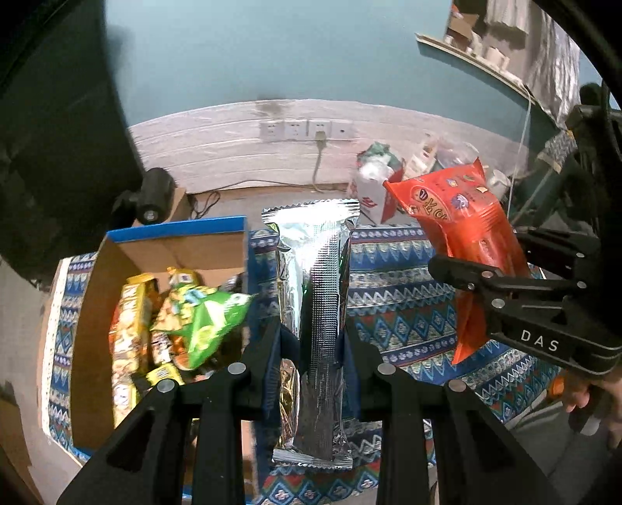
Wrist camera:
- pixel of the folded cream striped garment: No folded cream striped garment in this image.
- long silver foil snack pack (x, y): column 315, row 295
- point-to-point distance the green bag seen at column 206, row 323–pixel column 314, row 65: 79 centimetres.
